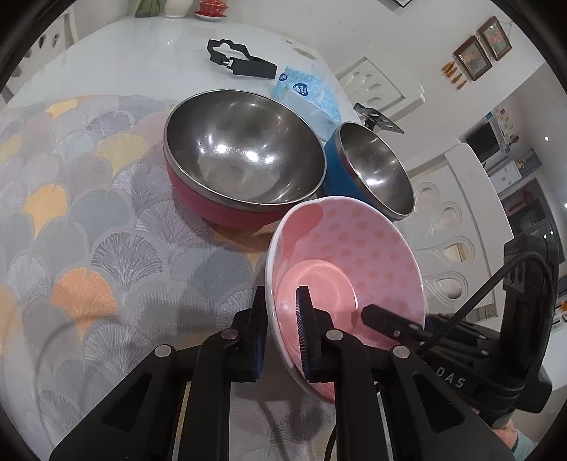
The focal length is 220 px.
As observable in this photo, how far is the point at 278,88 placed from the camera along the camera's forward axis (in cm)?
28.9

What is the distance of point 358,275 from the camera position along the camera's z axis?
19.2 cm

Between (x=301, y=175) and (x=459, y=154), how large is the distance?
36.5 cm

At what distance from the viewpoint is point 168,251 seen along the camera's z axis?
143 millimetres

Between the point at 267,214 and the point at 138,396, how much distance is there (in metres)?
0.113

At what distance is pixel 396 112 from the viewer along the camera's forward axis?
42.2 centimetres

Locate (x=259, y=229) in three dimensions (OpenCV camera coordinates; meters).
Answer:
(-0.018, -0.006, 0.183)

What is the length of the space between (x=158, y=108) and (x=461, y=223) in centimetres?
47.8

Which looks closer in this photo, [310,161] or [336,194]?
[310,161]

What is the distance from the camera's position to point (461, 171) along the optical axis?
0.288 metres

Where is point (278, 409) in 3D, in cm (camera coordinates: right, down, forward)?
(-0.2, 13.1, 12.7)

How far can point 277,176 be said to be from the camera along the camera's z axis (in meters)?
0.176

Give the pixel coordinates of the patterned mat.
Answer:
(89, 231)

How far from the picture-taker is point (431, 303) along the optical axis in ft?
0.977

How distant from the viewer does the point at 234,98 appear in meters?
0.152

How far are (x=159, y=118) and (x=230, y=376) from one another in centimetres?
23.7

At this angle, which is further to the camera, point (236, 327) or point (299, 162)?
point (299, 162)

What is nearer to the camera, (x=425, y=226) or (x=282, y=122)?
(x=282, y=122)
